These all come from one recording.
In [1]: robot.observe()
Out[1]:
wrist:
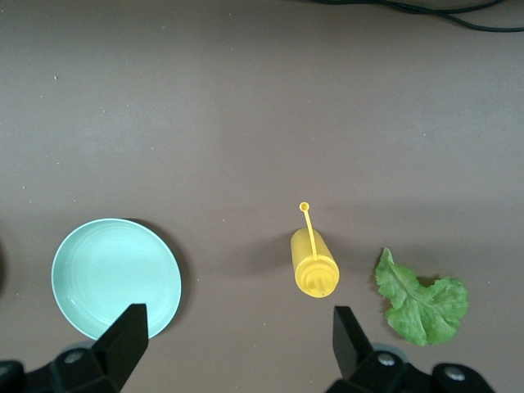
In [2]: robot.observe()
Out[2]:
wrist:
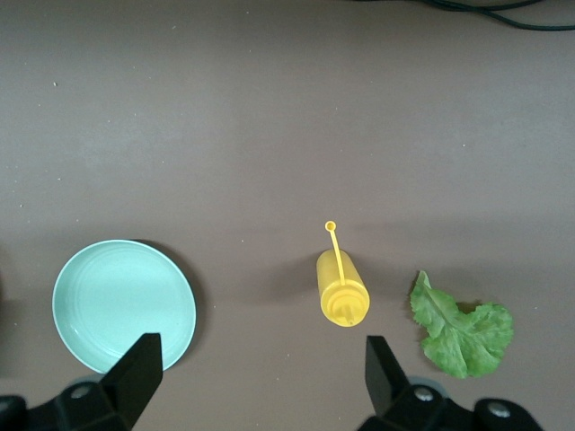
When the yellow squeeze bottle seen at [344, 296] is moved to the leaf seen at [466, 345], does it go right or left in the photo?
Right.
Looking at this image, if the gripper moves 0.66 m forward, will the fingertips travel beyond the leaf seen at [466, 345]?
Yes.
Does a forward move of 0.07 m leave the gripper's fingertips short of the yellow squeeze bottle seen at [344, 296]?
Yes.
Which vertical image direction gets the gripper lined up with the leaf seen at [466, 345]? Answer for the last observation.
Down.
